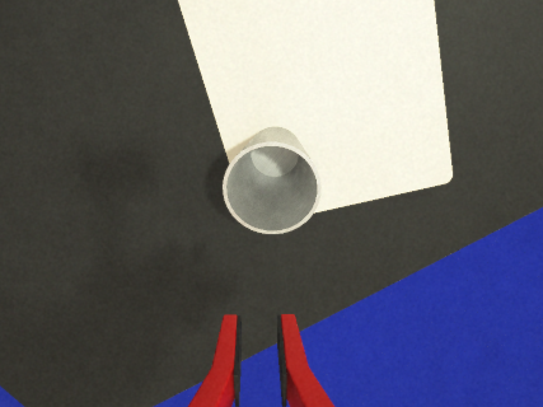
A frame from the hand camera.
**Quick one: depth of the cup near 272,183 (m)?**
0.407 metres

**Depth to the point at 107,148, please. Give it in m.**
0.420 metres

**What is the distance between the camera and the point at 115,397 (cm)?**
55.6 centimetres

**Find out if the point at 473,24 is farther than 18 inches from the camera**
no

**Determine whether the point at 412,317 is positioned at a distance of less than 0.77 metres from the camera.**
no

